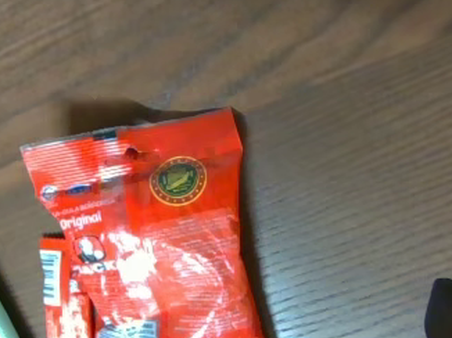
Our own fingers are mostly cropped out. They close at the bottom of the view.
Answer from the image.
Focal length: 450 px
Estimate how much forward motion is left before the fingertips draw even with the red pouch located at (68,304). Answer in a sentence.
Only counting the approach direction, the red pouch located at (68,304) is forward of the fingertip plane by 13.8 centimeters.
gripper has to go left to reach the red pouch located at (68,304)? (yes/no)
yes
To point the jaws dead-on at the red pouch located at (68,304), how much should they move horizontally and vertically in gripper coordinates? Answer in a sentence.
The in-plane displacement from the gripper axis to the red pouch located at (68,304) amounts to 7.3 centimeters to the left and 11.8 centimeters down.
